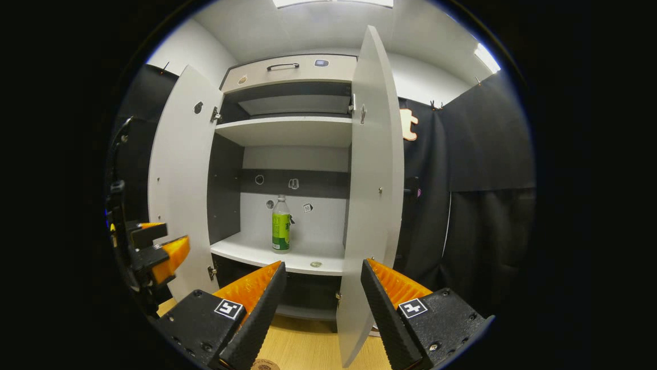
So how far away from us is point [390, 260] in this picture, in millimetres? 169mm
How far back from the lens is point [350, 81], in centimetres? 41.2cm
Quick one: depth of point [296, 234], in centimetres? 69.7cm
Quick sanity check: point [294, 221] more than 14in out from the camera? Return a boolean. True
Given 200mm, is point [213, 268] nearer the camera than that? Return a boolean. False
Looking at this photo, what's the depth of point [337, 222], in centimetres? 69.7cm
